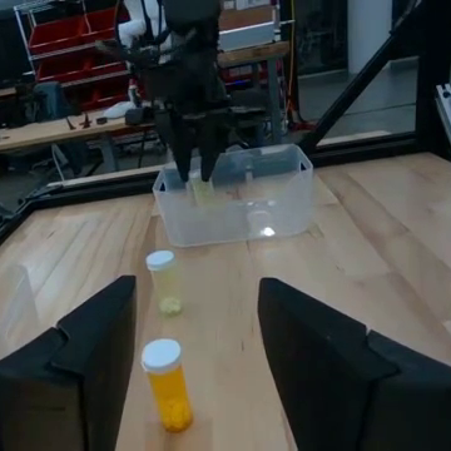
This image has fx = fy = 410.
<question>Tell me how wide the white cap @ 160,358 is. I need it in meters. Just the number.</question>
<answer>0.025</answer>
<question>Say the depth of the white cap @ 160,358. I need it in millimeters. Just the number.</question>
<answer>260</answer>
